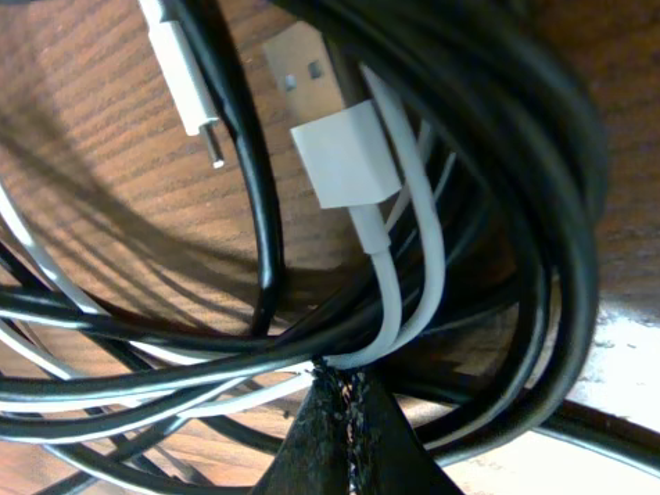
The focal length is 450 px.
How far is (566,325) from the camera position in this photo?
0.213 feet

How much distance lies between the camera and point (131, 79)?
3.52 inches

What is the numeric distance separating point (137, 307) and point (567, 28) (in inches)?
4.75

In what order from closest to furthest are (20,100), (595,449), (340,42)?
(340,42), (595,449), (20,100)

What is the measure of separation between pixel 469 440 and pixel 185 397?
0.06m

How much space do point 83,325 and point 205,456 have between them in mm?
67

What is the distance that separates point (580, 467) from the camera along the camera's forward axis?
0.09 metres

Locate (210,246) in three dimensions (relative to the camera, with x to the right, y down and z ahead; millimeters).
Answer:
(-27, 0, 103)

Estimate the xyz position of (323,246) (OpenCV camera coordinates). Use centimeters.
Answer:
(-0.1, 0.0, 8.8)

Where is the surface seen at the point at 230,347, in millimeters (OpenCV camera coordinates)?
(-22, 23, 102)

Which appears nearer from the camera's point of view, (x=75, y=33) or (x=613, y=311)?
(x=613, y=311)

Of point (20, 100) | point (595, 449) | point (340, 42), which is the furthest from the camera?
point (20, 100)

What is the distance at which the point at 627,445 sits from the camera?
0.08 m

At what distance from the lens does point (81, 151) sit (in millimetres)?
107

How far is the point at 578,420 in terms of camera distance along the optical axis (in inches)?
3.17

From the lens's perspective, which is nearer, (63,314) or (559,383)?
(559,383)

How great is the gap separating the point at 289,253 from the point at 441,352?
0.04 metres

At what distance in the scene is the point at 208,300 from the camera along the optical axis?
0.370ft

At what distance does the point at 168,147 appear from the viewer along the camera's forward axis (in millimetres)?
94

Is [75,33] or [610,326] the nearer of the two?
[610,326]

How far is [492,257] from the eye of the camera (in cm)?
7.1
